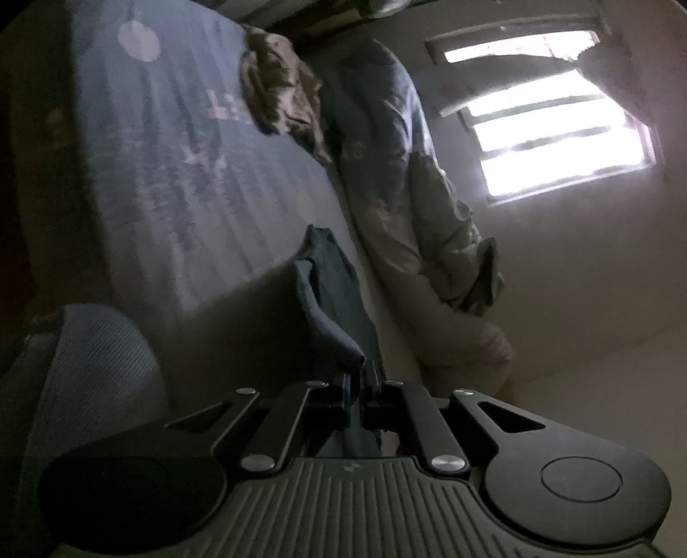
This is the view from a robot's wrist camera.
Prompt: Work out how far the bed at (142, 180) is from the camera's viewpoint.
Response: 28.3 cm

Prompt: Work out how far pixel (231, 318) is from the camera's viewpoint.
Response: 38.4 cm

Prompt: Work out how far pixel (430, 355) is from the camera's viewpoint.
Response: 119.3 cm

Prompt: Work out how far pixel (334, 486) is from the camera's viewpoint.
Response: 5.4 cm

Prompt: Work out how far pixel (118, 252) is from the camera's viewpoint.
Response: 25.0 cm

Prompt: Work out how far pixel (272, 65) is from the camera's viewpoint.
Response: 58.3 cm

